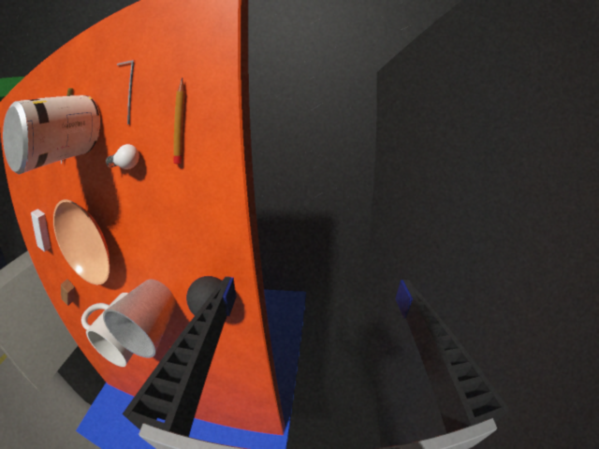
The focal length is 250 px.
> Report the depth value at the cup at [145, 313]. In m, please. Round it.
roughly 0.24 m
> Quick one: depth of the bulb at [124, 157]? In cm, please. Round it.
roughly 20 cm
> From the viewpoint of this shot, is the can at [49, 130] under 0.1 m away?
no
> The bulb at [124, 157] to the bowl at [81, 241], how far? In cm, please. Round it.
roughly 20 cm
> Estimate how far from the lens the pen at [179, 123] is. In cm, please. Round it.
roughly 21 cm
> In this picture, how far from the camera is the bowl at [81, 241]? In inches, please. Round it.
roughly 11 in
